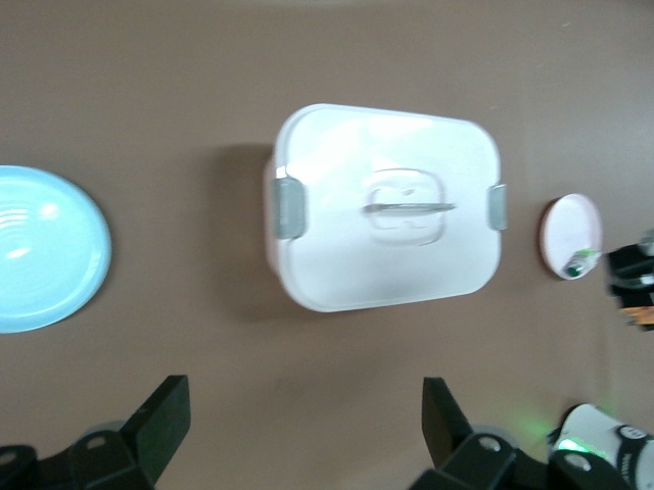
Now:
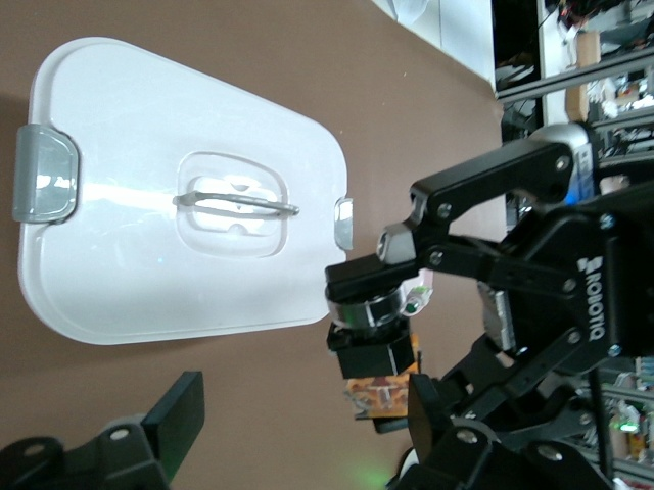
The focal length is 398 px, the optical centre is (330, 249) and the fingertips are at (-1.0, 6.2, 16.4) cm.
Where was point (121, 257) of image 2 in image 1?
[333, 254]
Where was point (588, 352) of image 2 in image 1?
out of view
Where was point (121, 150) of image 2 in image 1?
[328, 183]
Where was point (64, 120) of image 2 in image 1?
[297, 172]
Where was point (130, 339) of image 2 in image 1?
[340, 308]
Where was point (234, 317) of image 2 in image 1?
[407, 291]
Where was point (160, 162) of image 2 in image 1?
[352, 185]
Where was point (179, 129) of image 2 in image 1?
[362, 157]
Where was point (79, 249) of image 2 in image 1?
[311, 252]
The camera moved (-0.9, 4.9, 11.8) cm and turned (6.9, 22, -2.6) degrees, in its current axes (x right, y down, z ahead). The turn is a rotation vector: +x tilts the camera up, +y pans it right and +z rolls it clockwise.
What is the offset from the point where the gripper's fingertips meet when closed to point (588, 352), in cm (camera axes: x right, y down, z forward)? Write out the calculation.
Same point in image 1: out of view, so can't triangulate
Estimated depth ≈ 22.2 cm
Right of the camera ≈ 14.6 cm
Down from the camera ≈ 5.8 cm
Offset = (right, down, depth) − fingertips = (14.6, 5.8, 22.2) − (-1.0, 6.2, 16.4) = (15.6, -0.4, 5.8) cm
Would the fingertips close on that exact spot? no
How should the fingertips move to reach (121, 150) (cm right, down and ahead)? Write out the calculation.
Same point in image 1: (328, 183)
Lens distortion: small
Without the rotation = (328, 183) rotated by (-6.9, -22, 2.6) degrees = (170, 225)
Disparity in y = 225 − 150 = 75 px
Pixels from centre = 225 − 249 = -24 px
Depth = (focal length × move down − pixels from centre × move ahead) / disparity = (398 × 4.9 − (-24) × 11.8) / 75 = (1950.2 − (-283.2)) / 75 = 2233.4 / 75 = 29.8 cm
Right of the camera ≈ -15.9 cm
Down from the camera ≈ -7.5 cm
Offset = (right, down, depth) − fingertips = (-15.9, -7.5, 29.8) − (-1.0, 6.2, 16.4) = (-14.9, -13.7, 13.4) cm
Would the fingertips close on that exact spot? no
